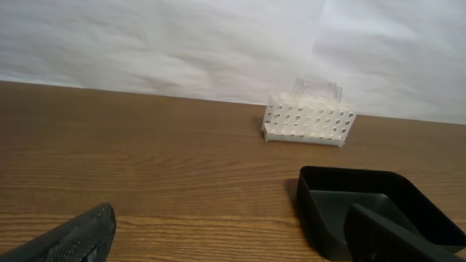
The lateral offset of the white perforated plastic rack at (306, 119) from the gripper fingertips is 13.6 centimeters to the right.
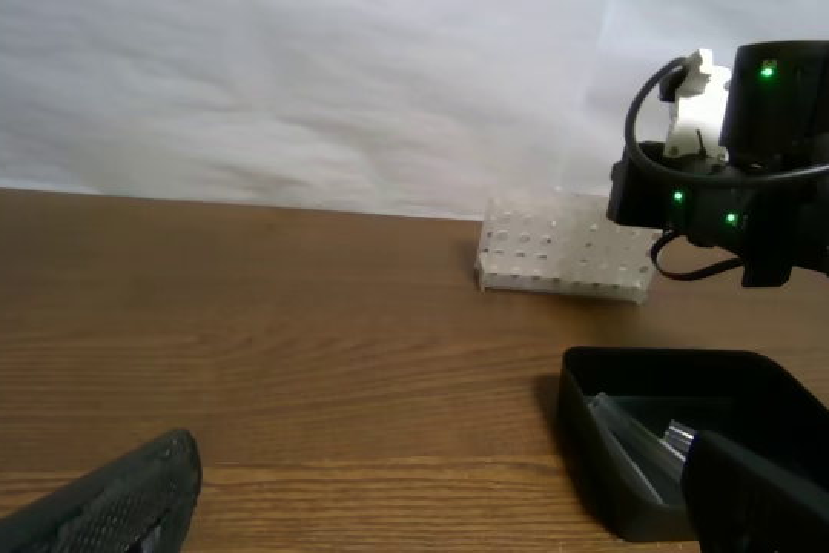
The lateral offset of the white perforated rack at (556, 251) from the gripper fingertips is 9.2 centimeters to the right.
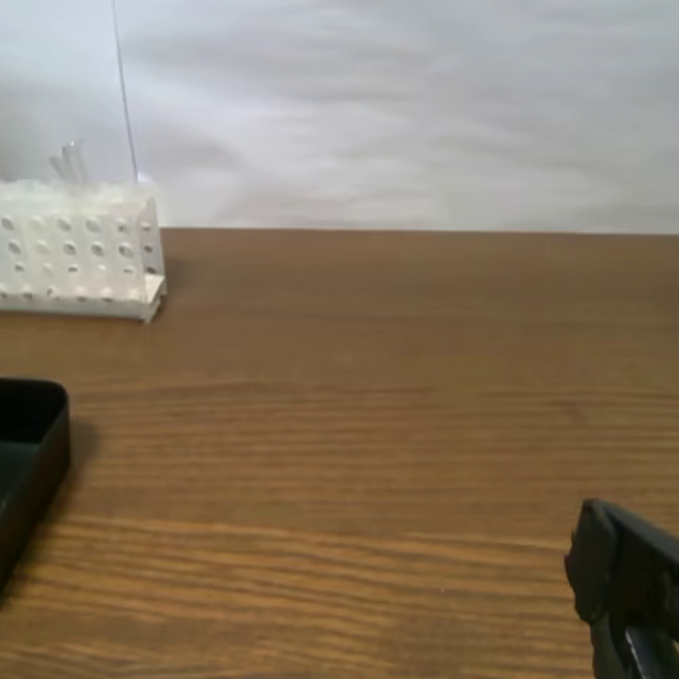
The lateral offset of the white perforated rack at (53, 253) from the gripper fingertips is 17.0 centimeters to the left.
